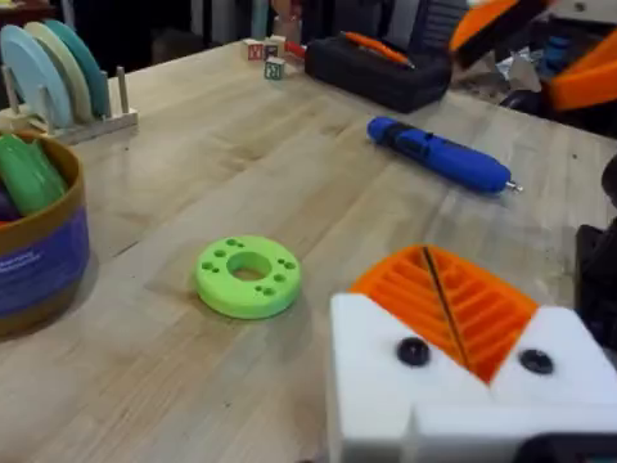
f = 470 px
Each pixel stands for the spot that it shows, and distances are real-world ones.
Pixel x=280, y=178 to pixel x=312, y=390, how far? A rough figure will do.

30 centimeters

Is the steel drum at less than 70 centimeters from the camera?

I don't see any steel drum in this image.

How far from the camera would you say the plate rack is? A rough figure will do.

51 centimeters

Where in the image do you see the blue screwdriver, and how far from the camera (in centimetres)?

x=440, y=153, 60 centimeters

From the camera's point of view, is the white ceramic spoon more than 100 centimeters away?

This image doesn't seem to have a white ceramic spoon in it.

